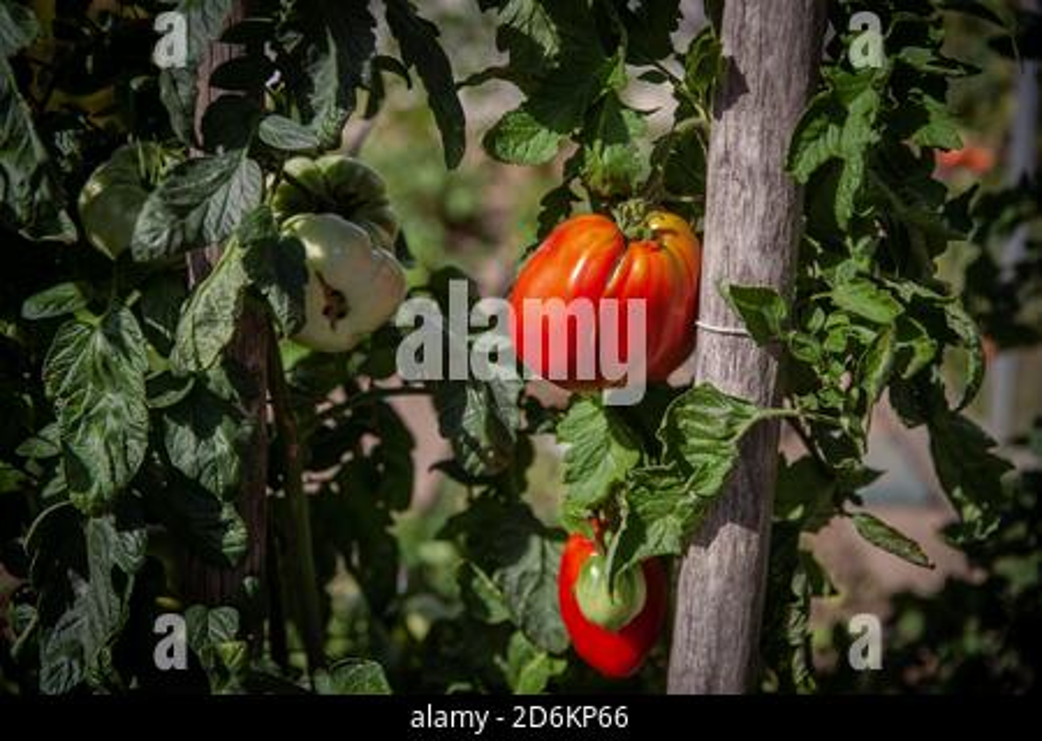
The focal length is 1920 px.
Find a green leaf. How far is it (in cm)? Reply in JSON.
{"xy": [100, 404], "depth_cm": 87.9}
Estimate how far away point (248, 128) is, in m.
0.879
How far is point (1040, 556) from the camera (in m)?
1.298
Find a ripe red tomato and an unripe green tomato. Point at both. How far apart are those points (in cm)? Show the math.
Ripe red tomato: pixel (603, 279), depth ≈ 92.3 cm
Unripe green tomato: pixel (343, 281), depth ≈ 93.9 cm
Difference across the image ≈ 12.6 cm
Depth difference = 93.9 − 92.3 = 1.6 cm
Total distance = √(difference across the image² + depth difference²) = √(12.6² + 1.6²) = 12.7 cm
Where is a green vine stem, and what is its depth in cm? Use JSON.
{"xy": [297, 519], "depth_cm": 103.3}
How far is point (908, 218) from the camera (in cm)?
92.4
